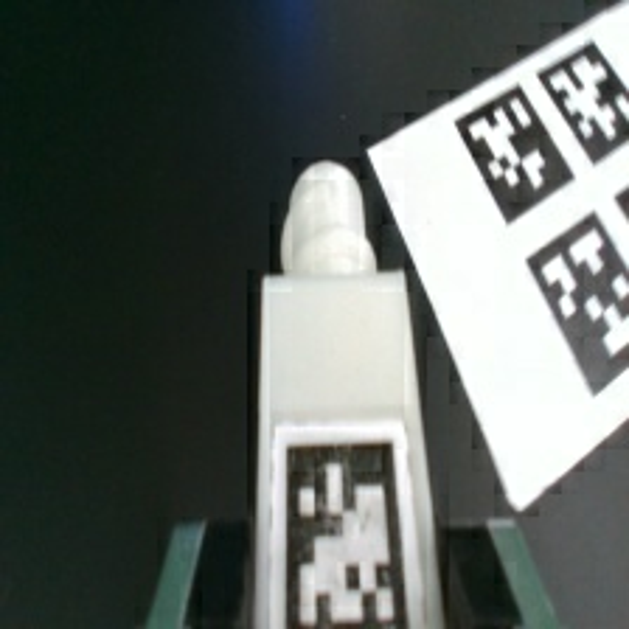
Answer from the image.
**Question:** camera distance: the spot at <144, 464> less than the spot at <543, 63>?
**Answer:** Yes

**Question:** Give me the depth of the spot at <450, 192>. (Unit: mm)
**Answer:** 239 mm

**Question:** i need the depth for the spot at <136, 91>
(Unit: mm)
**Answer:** 259 mm

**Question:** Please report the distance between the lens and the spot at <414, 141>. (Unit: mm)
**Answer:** 251 mm

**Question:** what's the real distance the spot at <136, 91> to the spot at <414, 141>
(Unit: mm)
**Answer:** 161 mm

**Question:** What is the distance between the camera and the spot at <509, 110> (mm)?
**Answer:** 262 mm

